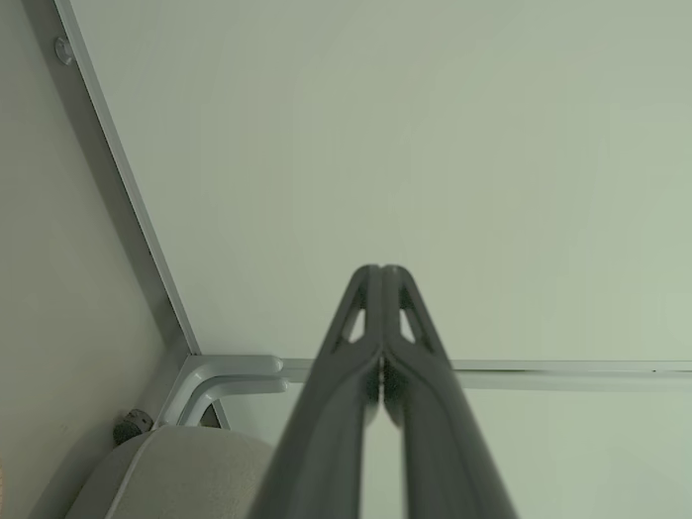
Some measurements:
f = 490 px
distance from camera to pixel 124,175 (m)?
I'd estimate 0.731 m.

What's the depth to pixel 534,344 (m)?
0.842 m, roughly.

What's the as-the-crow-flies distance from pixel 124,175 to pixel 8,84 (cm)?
About 18.1 cm.

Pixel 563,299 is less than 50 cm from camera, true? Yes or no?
no

